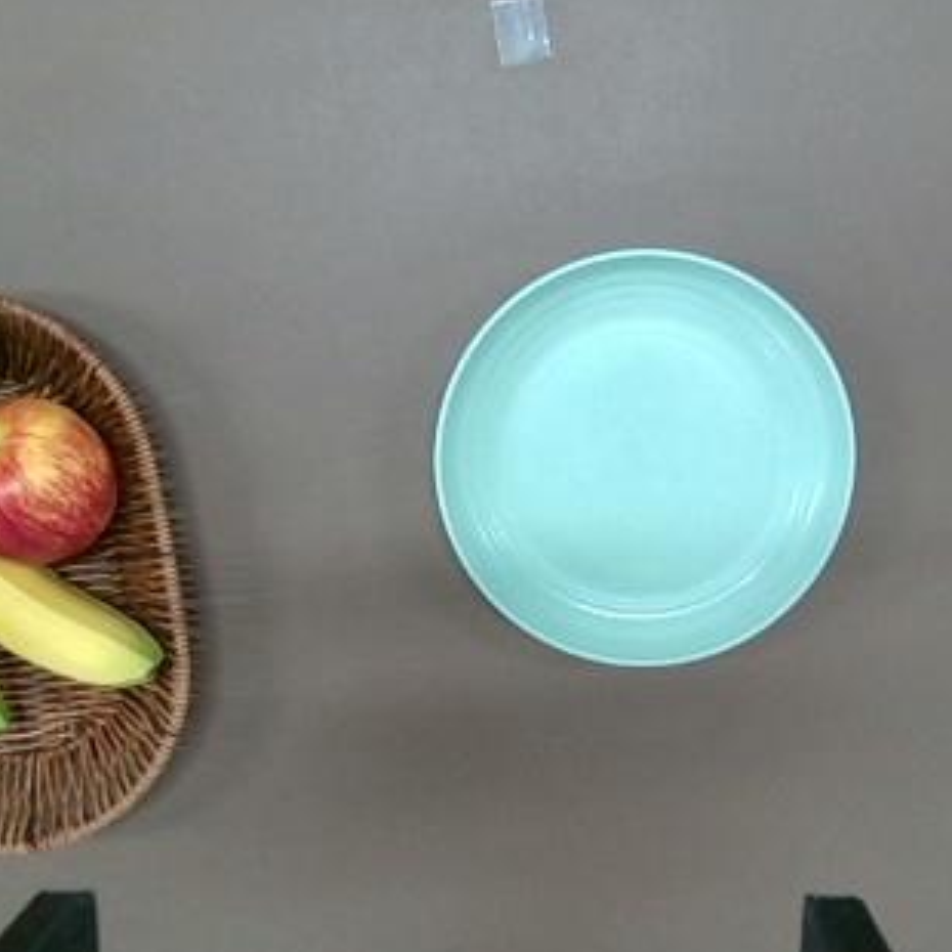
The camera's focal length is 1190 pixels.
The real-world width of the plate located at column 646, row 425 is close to 19.8 cm.
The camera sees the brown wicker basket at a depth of 60.2 cm.
